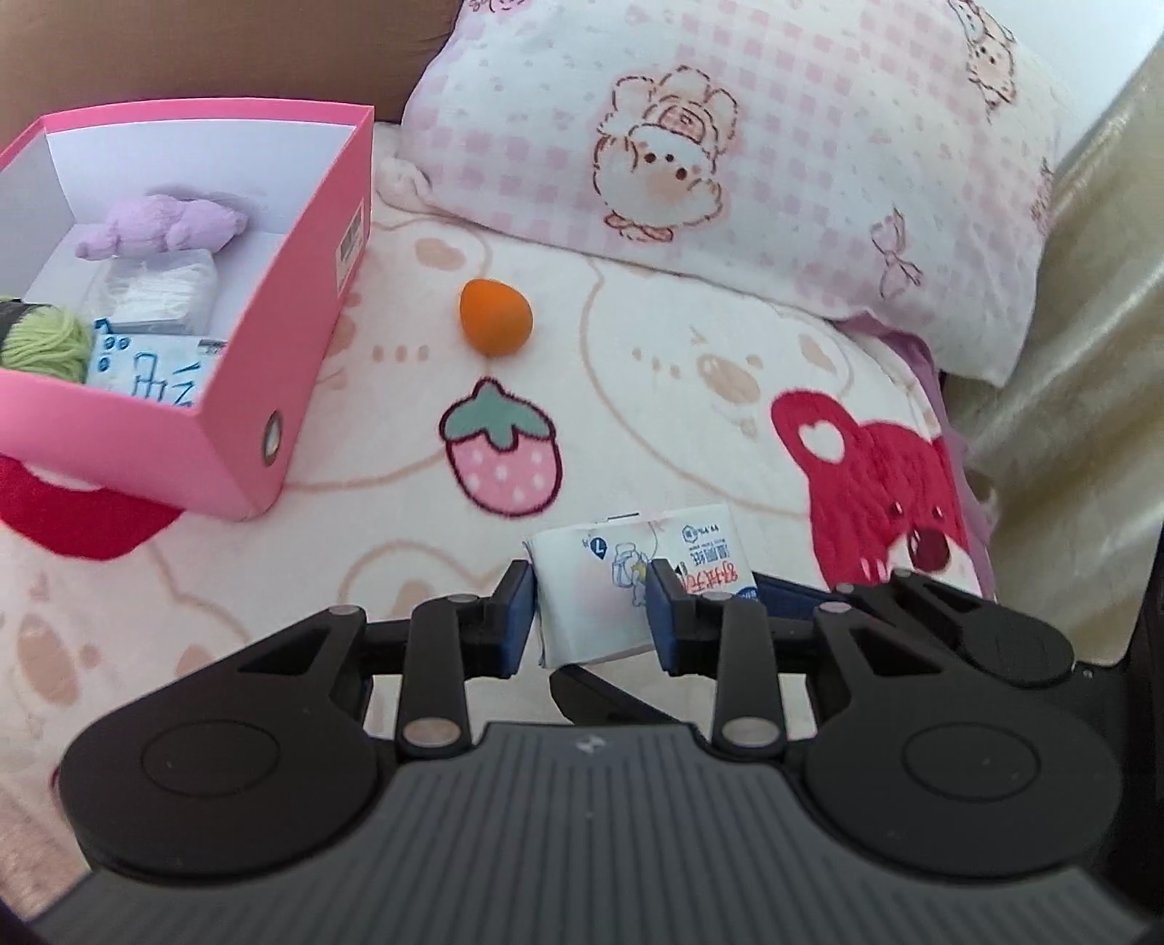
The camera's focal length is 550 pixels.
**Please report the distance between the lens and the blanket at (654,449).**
31.4 cm from the camera.

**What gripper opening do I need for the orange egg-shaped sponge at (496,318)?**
roughly 4.3 cm

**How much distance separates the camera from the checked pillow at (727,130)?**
Estimated at 33.9 cm.

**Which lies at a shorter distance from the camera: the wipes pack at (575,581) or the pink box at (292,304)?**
Closer: the wipes pack

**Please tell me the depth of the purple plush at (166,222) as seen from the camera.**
Maybe 23.5 cm.

